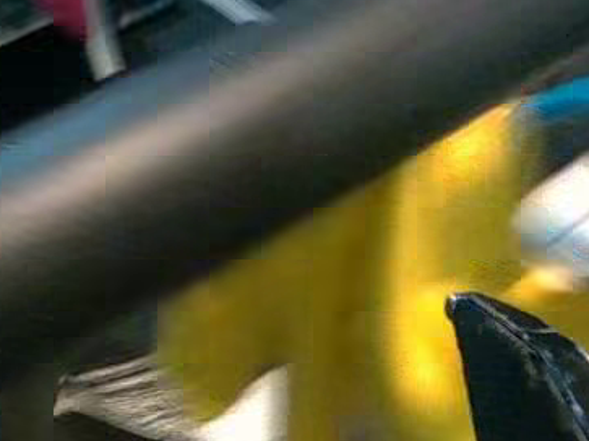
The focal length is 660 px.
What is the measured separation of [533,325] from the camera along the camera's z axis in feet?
0.317

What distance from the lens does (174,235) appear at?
7.5cm

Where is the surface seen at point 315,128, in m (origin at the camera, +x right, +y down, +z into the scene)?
(0.002, -0.011, 0.080)

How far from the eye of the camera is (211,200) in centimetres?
7.6

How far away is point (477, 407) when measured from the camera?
0.104 metres

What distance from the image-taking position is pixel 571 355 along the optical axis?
0.292ft

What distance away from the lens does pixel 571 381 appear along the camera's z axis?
0.277 ft

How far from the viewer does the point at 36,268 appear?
68 mm

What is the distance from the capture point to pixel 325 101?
0.080m

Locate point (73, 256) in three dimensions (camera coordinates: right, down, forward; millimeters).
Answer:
(-24, 4, 69)

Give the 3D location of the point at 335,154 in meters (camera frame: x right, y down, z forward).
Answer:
(0.005, -0.008, 0.082)

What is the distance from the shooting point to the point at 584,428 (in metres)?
0.078
